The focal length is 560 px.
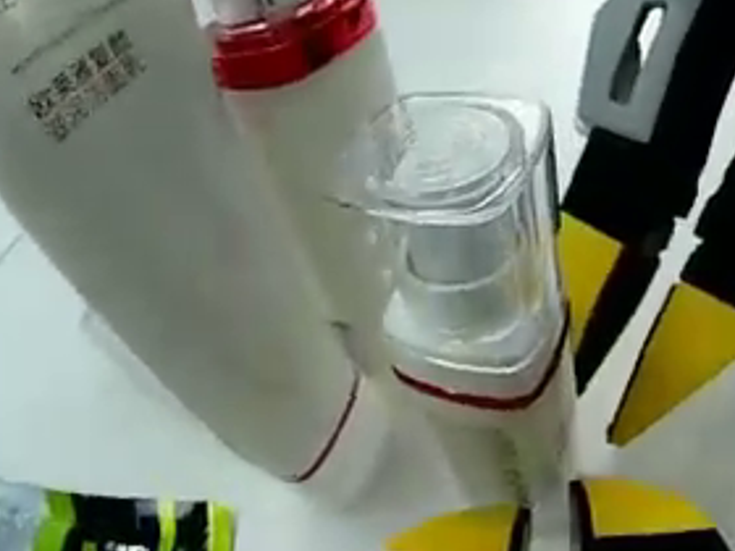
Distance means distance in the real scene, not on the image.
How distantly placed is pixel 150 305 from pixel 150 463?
13.3 cm

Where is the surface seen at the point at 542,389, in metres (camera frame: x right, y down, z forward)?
(0.028, 0.019, 0.088)

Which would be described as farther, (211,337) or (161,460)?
(161,460)

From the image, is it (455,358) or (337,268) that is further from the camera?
(337,268)

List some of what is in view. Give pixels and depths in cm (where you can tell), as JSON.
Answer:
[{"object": "Revitalift tube", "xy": [101, 98], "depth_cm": 8.2}, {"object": "clear-capped pump bottle", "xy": [463, 268]}]

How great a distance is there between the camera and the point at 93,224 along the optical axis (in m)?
0.085

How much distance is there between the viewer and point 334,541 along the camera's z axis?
0.162m

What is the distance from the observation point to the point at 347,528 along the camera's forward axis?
0.164 meters

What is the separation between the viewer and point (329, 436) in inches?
5.84

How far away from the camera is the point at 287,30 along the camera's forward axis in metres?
0.108

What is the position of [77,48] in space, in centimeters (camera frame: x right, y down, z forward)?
(-4.9, -3.4, 7.6)

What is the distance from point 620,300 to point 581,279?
0.47 inches

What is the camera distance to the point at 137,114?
88 mm

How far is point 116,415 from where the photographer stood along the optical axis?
0.735 feet

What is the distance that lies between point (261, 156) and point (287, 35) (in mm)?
27

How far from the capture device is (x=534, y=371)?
84 mm

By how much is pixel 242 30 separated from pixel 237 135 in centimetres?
2.2
